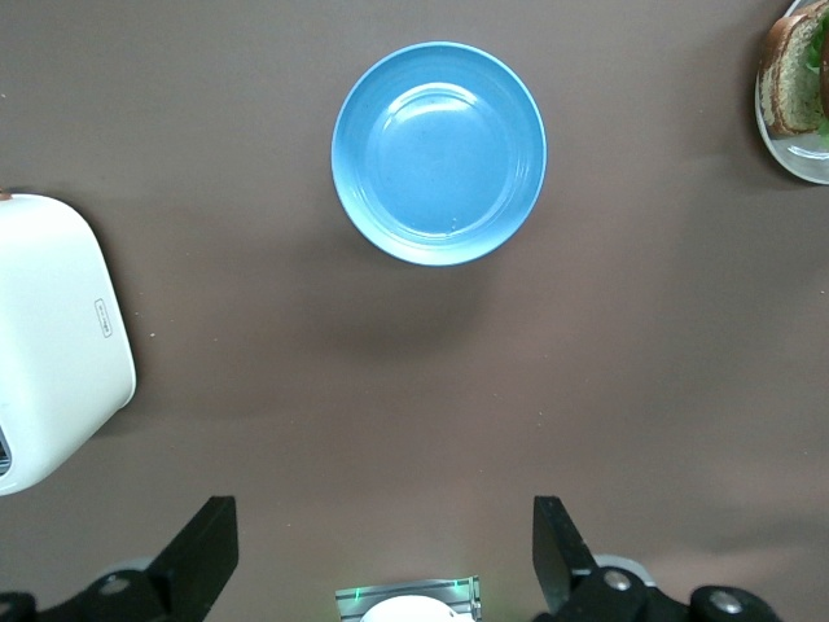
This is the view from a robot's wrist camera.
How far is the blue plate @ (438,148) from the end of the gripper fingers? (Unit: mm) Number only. 384
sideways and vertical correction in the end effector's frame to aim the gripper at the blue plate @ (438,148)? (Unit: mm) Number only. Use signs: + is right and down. [28, -194]
